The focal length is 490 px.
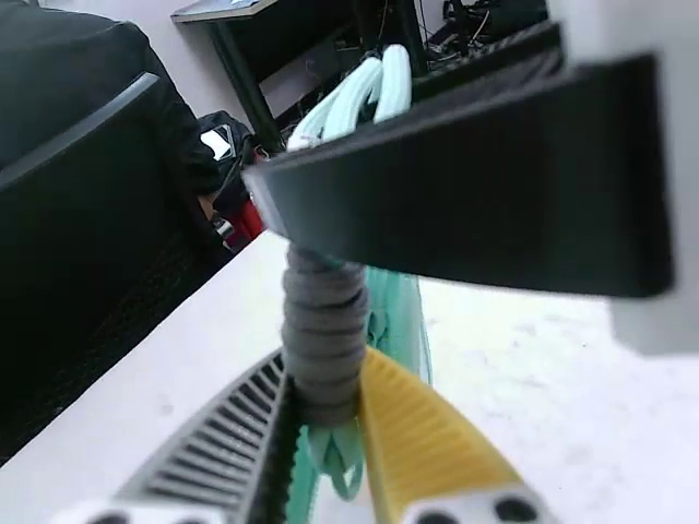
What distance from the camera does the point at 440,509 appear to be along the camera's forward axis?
0.07 m

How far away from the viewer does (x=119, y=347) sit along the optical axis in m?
0.67

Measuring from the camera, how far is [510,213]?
5.5 centimetres

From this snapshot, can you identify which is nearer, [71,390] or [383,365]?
[383,365]

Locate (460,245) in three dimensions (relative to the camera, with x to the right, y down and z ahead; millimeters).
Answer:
(13, -2, 60)

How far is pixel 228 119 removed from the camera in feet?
4.40

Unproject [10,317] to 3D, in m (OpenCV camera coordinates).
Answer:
(-0.390, 0.062, 0.567)

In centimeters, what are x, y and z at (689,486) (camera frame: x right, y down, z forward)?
(18.2, 12.0, 26.2)

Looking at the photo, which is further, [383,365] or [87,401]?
[87,401]

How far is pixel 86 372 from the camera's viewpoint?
0.65 m

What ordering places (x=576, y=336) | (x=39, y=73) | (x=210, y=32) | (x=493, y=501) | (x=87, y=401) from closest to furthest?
(x=493, y=501) < (x=576, y=336) < (x=87, y=401) < (x=39, y=73) < (x=210, y=32)

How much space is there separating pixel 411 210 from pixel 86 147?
55.5cm

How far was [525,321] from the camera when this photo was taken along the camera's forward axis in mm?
373

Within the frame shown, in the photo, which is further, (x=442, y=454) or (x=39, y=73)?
(x=39, y=73)

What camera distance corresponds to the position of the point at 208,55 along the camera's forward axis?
1841 millimetres

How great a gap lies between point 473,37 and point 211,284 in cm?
199.3

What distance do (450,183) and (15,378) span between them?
713 millimetres

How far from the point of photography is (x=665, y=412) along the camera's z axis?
0.29 m

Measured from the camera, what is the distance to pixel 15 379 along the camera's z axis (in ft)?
2.00

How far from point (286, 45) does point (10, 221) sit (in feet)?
5.31

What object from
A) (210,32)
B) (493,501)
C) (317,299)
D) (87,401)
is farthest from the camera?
(210,32)

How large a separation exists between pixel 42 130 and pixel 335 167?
0.69 meters

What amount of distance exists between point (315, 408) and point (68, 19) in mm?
736
